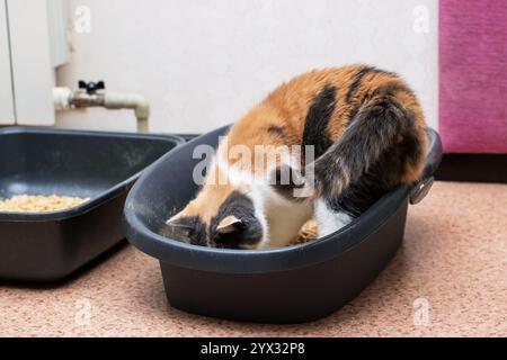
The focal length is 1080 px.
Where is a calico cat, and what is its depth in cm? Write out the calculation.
Location: (340, 170)
Endpoints: (176, 237), (415, 96)
Size in pixels = sqrt((415 - 176)**2 + (237 - 96)**2) = 277 px
Real size ~ 36.0 cm
Distance from the camera = focal length * real size / size in pixels = 1080 * 36.0 / 277 = 140.4 cm
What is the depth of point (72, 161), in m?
1.834
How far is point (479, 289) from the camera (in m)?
1.448
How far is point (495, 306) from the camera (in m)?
1.394
